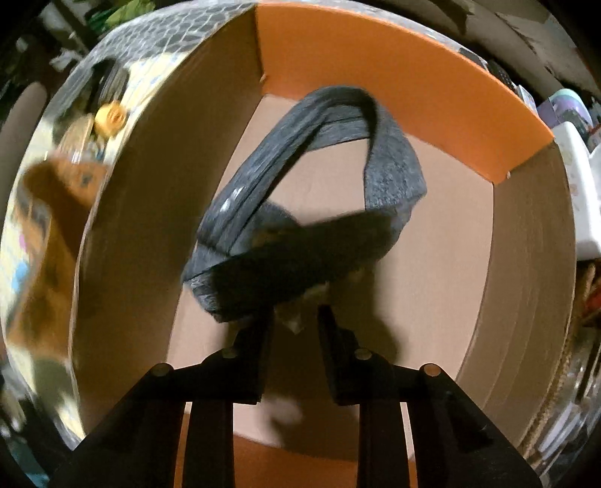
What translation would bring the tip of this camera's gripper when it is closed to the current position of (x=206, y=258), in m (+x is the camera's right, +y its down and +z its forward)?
(-0.055, -0.032, 0.001)

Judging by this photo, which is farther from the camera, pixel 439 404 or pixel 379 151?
pixel 379 151

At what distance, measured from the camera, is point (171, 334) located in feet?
0.46

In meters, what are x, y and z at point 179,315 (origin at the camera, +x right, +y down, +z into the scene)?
(-0.079, 0.044, 0.140)

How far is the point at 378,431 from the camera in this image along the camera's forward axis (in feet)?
0.15

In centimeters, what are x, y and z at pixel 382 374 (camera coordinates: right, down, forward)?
(2.8, 4.1, 6.5)

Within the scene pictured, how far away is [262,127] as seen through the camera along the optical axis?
5.85 inches

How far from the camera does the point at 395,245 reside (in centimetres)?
13.8

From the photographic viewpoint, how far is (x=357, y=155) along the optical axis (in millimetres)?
141

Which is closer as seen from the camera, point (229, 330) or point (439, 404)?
point (439, 404)

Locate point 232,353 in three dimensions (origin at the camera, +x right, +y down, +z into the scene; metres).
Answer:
(-0.022, 0.036, 0.074)

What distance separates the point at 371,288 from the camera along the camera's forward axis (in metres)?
0.14

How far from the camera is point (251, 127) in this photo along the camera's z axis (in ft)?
0.49

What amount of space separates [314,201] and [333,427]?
0.512 ft

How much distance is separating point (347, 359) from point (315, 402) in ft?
0.27

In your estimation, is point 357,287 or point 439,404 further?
point 357,287

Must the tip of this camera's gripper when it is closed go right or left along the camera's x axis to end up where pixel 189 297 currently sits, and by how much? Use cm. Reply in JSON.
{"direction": "left", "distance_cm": 7.2}

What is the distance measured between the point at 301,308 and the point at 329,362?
58mm

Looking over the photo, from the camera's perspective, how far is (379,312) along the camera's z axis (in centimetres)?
13.5

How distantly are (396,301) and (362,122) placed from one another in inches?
4.76

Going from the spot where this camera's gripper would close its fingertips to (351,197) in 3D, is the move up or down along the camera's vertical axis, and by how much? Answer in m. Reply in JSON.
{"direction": "up", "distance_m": 0.070}

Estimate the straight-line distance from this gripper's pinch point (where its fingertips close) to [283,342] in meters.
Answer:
0.02

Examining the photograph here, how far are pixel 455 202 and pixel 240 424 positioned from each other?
8.85 inches

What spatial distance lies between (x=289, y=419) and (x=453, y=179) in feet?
0.69

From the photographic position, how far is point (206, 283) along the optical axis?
0.376ft
